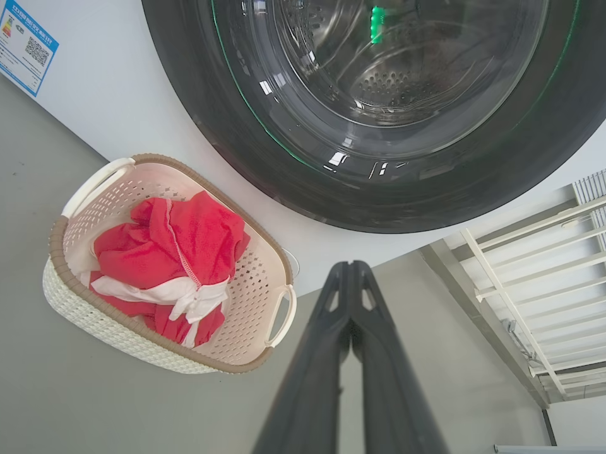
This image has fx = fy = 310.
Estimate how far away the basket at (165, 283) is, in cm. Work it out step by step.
True size: about 24.4 cm
Edges: (121, 350), (225, 195)
Size in the image = sqrt((225 - 121)^2 + (350 - 195)^2) = 187 px
Depth = focal length * true size / size in the image = 310 * 24.4 / 187 = 40.4 cm
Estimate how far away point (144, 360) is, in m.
0.411
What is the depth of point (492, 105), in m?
0.345
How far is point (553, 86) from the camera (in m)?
0.309
